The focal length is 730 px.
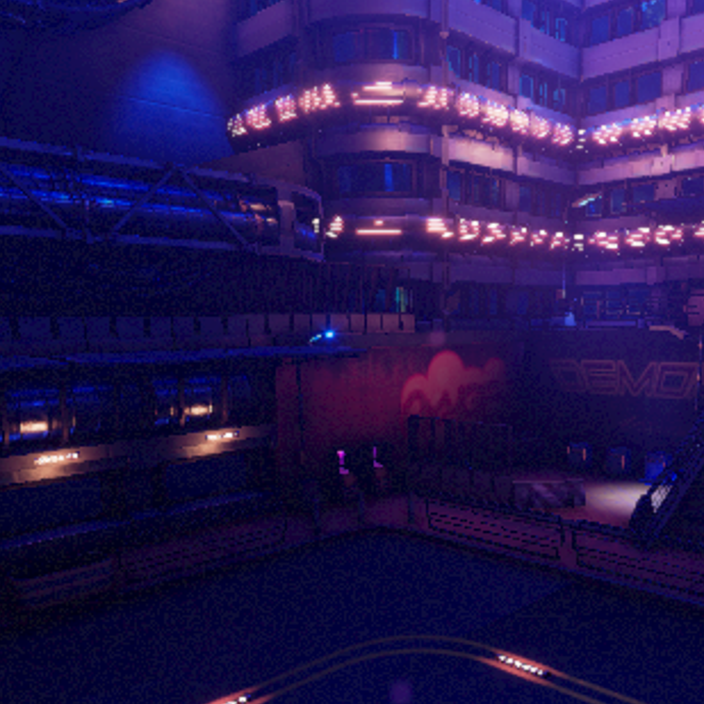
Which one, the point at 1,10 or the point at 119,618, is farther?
the point at 1,10

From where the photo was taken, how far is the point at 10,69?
2923 cm

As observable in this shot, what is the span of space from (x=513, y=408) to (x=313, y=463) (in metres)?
11.9

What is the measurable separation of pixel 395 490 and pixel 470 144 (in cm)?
1477

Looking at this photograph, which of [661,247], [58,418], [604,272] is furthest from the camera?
[604,272]

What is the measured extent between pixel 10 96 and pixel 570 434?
2523 cm

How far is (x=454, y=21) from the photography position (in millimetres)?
30764

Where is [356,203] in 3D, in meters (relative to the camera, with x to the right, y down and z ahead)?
(0.34, -5.43, 30.04)

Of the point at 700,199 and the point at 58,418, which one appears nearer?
the point at 58,418

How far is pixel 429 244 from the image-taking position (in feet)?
101

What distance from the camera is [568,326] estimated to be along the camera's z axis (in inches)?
1281

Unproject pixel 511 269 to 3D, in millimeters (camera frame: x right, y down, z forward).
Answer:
(7347, -3457, 33745)

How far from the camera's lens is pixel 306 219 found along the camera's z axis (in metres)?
29.5

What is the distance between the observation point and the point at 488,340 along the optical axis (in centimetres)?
3222

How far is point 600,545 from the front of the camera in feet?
64.9

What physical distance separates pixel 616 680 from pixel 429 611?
485 cm

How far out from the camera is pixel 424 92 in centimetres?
2954

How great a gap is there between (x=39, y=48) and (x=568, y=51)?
73.0ft

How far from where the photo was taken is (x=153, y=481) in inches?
905

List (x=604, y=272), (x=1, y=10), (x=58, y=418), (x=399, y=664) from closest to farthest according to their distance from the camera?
(x=399, y=664) → (x=58, y=418) → (x=1, y=10) → (x=604, y=272)

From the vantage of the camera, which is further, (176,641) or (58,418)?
(58,418)

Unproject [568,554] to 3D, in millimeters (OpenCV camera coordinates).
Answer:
(6027, 5643, 19091)

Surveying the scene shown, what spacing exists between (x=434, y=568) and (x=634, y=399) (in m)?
15.0
